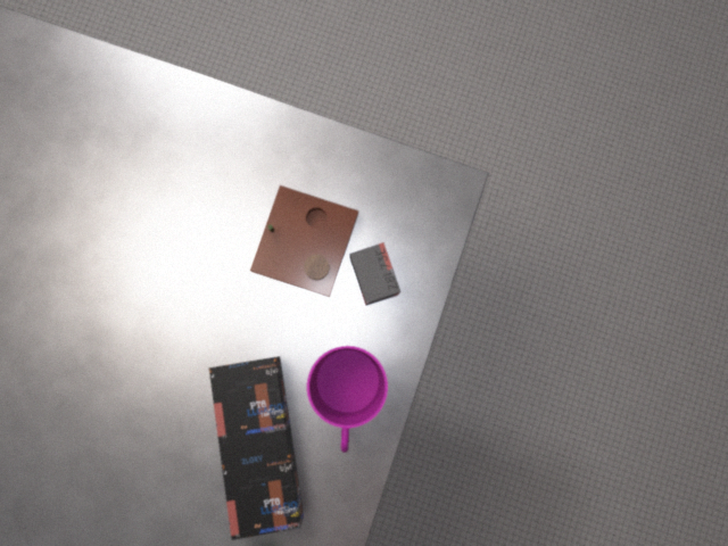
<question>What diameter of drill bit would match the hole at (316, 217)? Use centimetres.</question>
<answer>3</answer>
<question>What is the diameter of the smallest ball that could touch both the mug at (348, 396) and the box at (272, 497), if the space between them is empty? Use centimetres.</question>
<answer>4</answer>
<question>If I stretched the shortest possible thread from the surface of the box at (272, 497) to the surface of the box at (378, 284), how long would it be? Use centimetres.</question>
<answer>14</answer>
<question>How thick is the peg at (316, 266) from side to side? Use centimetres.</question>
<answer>3</answer>
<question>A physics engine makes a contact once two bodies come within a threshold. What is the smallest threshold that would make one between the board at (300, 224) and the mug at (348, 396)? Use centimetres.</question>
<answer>7</answer>
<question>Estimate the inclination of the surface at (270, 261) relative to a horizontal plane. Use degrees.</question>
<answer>0</answer>
